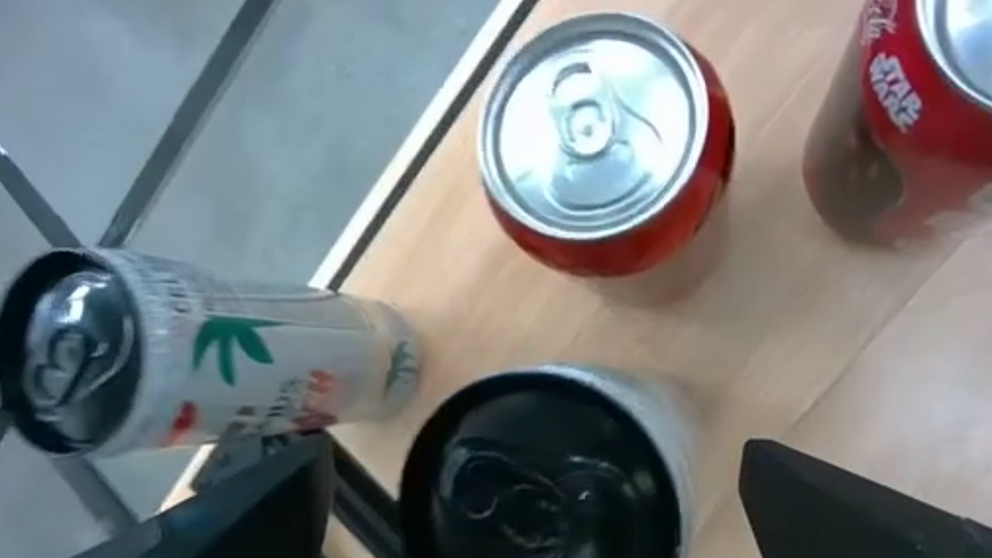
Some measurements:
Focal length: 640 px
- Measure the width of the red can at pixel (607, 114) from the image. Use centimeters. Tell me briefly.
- About 6.0 centimetres, judging by the image.
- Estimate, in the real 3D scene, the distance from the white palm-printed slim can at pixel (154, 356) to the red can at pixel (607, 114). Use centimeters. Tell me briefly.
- Estimated: 12.3 centimetres.
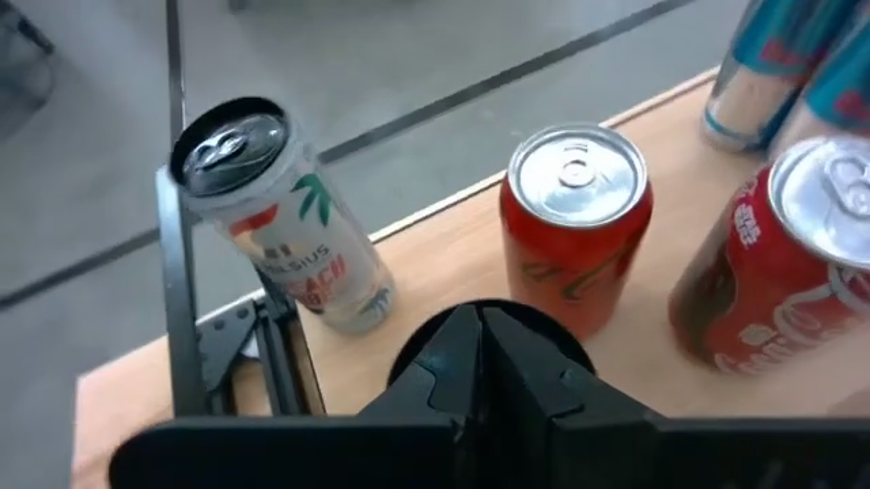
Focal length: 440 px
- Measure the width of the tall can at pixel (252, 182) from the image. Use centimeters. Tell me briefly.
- About 4.9 centimetres, judging by the image.
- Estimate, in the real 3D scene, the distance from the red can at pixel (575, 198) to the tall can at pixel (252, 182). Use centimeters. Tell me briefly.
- Estimated: 12.5 centimetres.
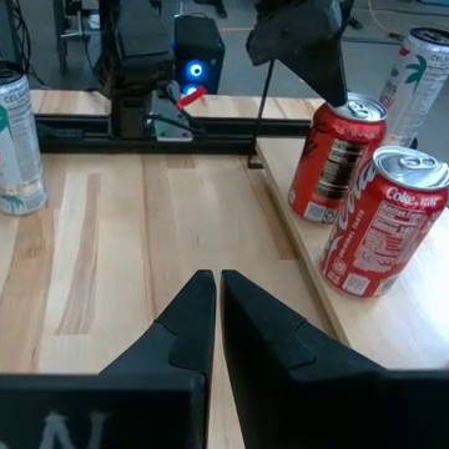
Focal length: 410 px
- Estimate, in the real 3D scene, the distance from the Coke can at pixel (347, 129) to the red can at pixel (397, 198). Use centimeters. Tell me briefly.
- Estimated: 9.1 centimetres.
